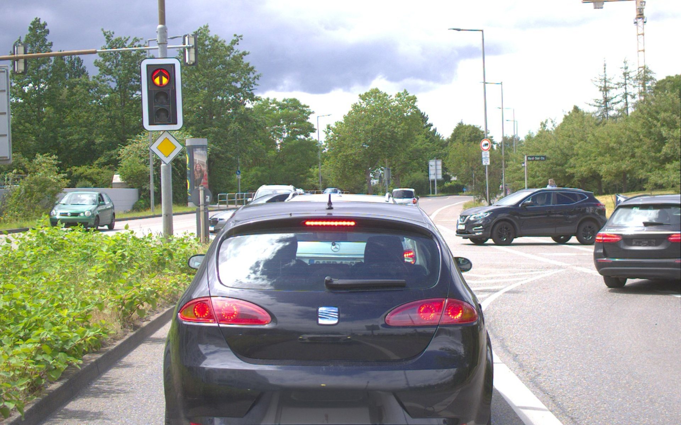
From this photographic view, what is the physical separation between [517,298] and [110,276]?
239 inches

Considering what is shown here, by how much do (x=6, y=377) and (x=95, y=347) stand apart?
5.50 feet

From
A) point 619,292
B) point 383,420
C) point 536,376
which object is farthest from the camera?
point 619,292

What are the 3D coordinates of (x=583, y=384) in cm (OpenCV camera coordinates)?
(197, 140, 975)

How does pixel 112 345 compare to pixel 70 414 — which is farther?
pixel 112 345

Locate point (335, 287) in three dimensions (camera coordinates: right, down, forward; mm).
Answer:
(-17, 425, 6519)

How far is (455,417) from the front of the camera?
5.83 m

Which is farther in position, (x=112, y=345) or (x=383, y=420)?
(x=112, y=345)

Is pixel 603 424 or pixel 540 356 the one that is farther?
pixel 540 356

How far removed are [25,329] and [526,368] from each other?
4324 millimetres

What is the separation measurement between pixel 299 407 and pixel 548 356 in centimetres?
588

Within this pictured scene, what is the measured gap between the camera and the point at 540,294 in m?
18.3

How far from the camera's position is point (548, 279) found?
2120cm

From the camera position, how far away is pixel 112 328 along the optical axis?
10.3 metres

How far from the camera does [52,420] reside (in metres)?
7.83

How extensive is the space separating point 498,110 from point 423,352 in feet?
205

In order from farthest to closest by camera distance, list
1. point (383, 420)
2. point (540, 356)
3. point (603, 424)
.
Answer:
point (540, 356), point (603, 424), point (383, 420)

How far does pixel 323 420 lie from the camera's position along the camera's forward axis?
19.0 ft

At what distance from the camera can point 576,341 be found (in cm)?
1260

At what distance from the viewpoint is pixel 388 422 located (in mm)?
5928

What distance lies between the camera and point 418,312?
5961 millimetres

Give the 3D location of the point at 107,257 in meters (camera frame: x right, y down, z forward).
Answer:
(-3.01, 0.64, 15.84)

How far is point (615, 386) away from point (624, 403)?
767mm
